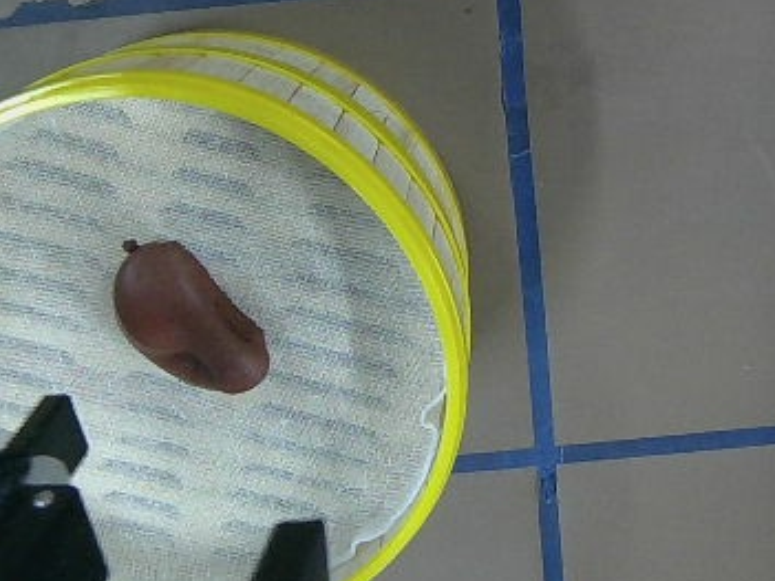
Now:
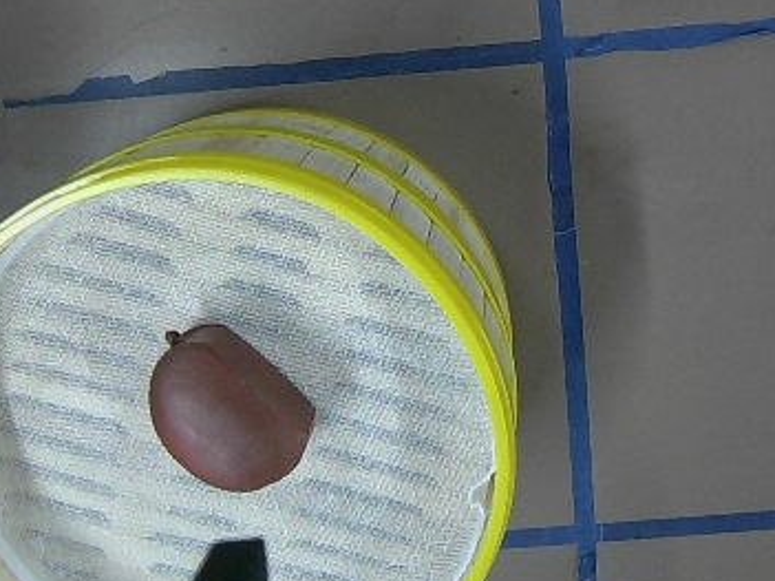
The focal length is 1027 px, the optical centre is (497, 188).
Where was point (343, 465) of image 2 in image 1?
[294, 389]
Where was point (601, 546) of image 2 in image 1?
[561, 468]
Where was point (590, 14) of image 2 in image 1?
out of view
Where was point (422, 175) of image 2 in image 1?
[372, 97]
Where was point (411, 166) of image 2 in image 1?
[360, 88]
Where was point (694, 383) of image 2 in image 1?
[652, 304]
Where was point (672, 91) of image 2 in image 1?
[627, 8]
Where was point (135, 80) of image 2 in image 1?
[73, 3]
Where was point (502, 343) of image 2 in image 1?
[454, 265]
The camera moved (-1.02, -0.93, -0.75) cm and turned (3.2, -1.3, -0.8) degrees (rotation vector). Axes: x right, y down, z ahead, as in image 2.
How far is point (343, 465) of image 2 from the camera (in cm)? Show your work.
Match in image 1: (294, 389)
Lens distortion: small
Without the rotation = (294, 389) rotated by (-3.2, 1.3, 0.8) degrees = (313, 446)
Disparity in x = 313 - 343 = -30 px
Pixels from centre = 313 - 497 = -184 px
Depth = (focal length × move right - pixels from centre × move ahead) / disparity = (1027 × (-1.02) - (-184) × (-0.75)) / (-30) = (-1047.54 - 138) / (-30) = -1185.54 / (-30) = 39.5 cm
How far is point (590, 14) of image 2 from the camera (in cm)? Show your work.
Match in image 1: out of view, so can't triangulate
Depth by eye ≈ 45.3 cm
